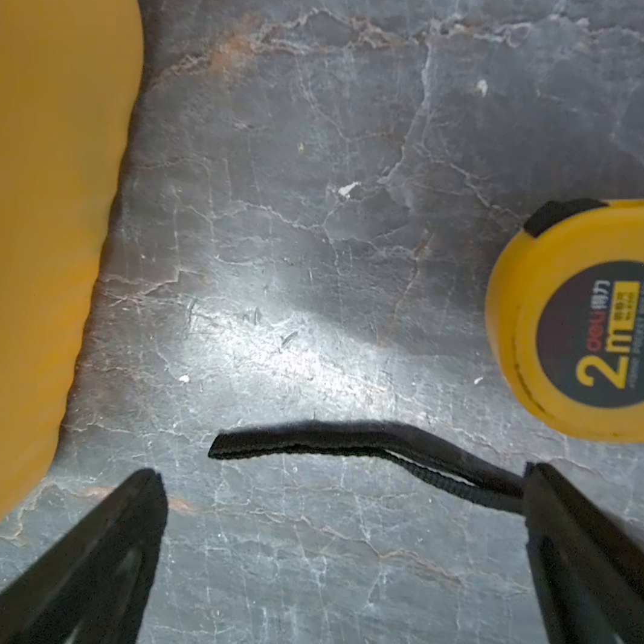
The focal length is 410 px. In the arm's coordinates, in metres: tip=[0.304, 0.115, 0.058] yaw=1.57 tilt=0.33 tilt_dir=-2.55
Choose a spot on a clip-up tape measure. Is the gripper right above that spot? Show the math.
Clip-up tape measure: at (620, 280)
Where the gripper would land: (370, 395)
Gap right in the image ≈ 0.062 m
Gap up in the image ≈ 0.048 m
Image right, in the arm's axes = (cos(yaw), sin(yaw)) = (cos(1.57), sin(1.57)) = (0.001, 1.000)
Image up, in the arm's axes = (-sin(yaw), cos(yaw)) = (-1.000, 0.001)
Move = gap right × image right + gap up × image up = 0.062 × (0.001, 1.000) + 0.048 × (-1.000, 0.001) = (-0.048, 0.062) m
New position = tip + move = (0.304, 0.115) + (-0.048, 0.062) = (0.256, 0.177) m
Length of the move = √((-0.048)² + 0.062²) = 0.078 m
Lined up (within 0.02 m)? 0.078 ≥ 0.02, so no
